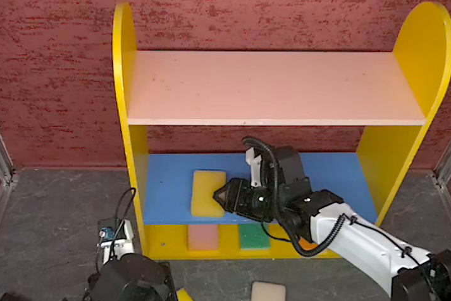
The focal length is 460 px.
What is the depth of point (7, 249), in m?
1.072
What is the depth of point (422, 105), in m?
0.778
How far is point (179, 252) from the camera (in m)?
1.062
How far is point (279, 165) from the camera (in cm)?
74.8
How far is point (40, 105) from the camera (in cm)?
111.4
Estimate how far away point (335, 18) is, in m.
0.941
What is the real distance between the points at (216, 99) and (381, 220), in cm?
44.3
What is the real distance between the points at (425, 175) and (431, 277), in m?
0.749
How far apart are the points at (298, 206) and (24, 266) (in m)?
0.655
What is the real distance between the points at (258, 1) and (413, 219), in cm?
65.0
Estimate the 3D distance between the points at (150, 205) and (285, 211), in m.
0.345
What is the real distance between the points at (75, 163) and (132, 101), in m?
0.544
